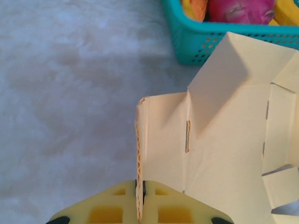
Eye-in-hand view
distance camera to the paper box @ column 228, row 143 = 7 inches
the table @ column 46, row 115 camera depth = 11 inches
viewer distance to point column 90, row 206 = 3 inches
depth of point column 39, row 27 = 15 inches
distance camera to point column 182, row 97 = 5 inches
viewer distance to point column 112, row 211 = 3 inches
